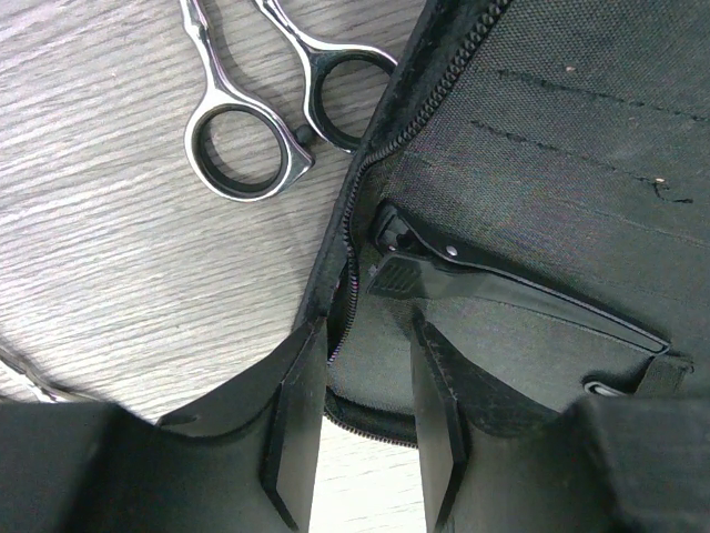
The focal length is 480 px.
I wonder if the spot at (311, 261) is further away from the camera than the spot at (356, 433).

no

I wonder if the spot at (402, 353) is further away from the camera than the spot at (267, 511).

yes

What's the depth to the spot at (242, 26) (centimeters)?

approx. 10.4 cm

Checking: how far is the spot at (43, 127) from my camera right now (centimeters)?

approx. 11.5 cm

How far away does the spot at (324, 23) sit from the point where this was shot (centimeters)?

approx. 10.4 cm

From the spot at (267, 511), how far is the spot at (324, 23) (centimeters)?

approx. 9.5 cm

